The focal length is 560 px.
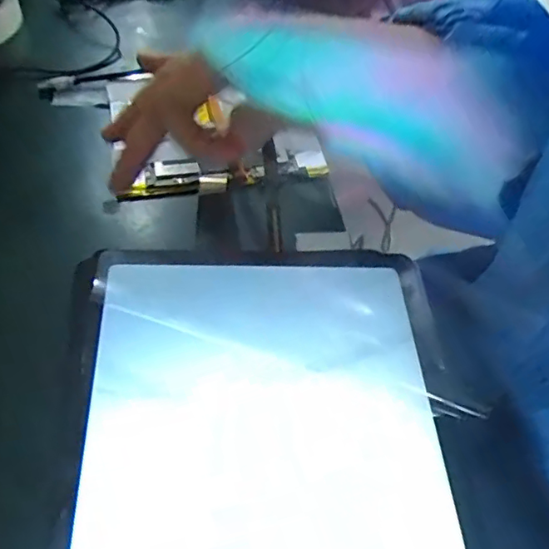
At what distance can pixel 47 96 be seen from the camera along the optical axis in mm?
379

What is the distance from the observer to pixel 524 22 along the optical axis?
0.857 ft

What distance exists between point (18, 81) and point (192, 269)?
0.23 meters

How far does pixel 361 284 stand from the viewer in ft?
0.90

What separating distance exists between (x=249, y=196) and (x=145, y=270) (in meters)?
0.08

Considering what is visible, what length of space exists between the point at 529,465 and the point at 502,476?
0.035 ft

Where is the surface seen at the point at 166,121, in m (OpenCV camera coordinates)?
(-0.045, -0.064, 0.236)

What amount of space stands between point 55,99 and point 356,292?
249mm

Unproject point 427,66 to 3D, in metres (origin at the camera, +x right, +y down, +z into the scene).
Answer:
(0.074, -0.101, 0.287)

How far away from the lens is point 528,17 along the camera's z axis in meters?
0.26

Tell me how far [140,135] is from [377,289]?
0.432 ft

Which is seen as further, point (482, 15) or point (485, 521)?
point (482, 15)

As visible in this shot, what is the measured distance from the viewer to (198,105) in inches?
9.10

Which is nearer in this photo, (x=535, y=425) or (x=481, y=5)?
(x=535, y=425)

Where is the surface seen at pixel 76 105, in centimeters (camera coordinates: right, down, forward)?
(-13.5, -11.5, 37.9)

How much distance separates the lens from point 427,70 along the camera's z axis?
289 mm

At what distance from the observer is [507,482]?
0.21 m

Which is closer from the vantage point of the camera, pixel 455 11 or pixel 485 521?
pixel 485 521

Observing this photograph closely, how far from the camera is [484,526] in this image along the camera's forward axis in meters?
0.21

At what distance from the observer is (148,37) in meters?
0.45

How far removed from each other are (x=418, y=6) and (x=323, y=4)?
1.563 ft
